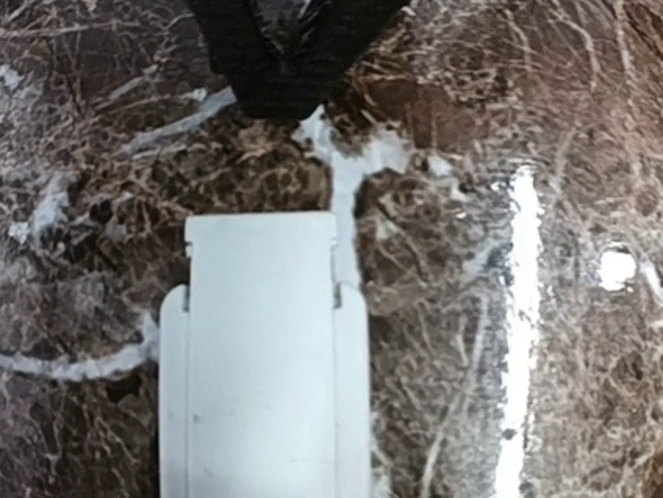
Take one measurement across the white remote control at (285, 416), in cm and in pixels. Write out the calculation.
True size ≈ 3.4 cm
Edge pixels: (158, 416), (369, 416)
Size in pixels = 369 - 158 = 211 px
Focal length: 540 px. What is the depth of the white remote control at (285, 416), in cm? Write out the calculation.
Depth = focal length · true size / size in pixels = 540 · 3.4 / 211 = 8.7 cm
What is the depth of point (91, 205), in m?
0.118
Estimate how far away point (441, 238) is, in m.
0.109
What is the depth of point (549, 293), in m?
0.105
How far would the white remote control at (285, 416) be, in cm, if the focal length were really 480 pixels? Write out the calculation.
Depth = focal length · true size / size in pixels = 480 · 3.4 / 211 = 7.7 cm
